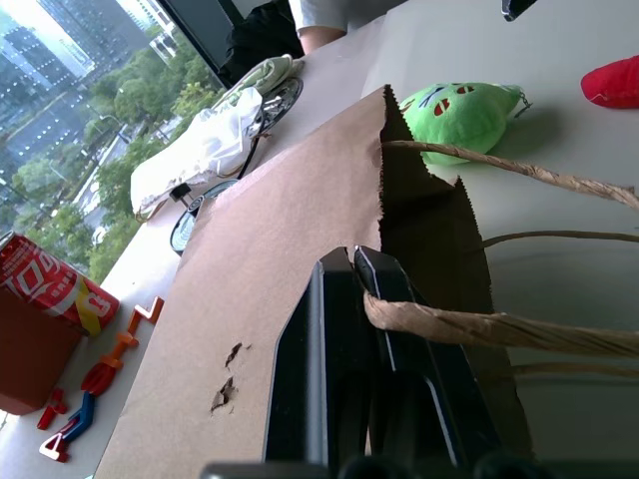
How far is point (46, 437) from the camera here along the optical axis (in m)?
0.396

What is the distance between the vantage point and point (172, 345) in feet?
0.619

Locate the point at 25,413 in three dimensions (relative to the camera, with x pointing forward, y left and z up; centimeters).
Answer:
(45.2, 34.6, -20.2)

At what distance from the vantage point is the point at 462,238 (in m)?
0.188

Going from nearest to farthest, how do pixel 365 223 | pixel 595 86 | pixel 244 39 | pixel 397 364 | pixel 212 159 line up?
pixel 397 364 < pixel 365 223 < pixel 595 86 < pixel 212 159 < pixel 244 39

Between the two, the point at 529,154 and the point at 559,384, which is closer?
the point at 559,384

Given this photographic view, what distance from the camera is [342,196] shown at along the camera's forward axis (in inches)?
6.16

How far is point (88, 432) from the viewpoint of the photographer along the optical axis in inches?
14.17

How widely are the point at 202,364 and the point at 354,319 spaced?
0.378ft

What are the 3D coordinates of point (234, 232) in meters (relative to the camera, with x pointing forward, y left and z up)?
(0.222, 0.049, 0.005)

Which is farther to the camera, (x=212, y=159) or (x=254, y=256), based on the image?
(x=212, y=159)

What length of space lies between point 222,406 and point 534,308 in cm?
15.4

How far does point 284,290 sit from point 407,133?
8.9cm

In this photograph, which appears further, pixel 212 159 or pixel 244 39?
pixel 244 39

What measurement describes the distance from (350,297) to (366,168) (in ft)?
0.307

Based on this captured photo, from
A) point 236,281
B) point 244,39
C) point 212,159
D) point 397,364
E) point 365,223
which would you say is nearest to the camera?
point 397,364

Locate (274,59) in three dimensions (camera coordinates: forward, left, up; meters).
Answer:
(0.704, 0.085, 0.330)

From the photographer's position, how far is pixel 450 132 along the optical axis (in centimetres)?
26.4

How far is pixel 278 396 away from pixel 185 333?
0.461 ft

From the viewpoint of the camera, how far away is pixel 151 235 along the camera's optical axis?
60.3 cm

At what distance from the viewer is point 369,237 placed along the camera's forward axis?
0.417 ft

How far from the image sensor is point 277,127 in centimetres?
59.7

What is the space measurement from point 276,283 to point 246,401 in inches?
1.81
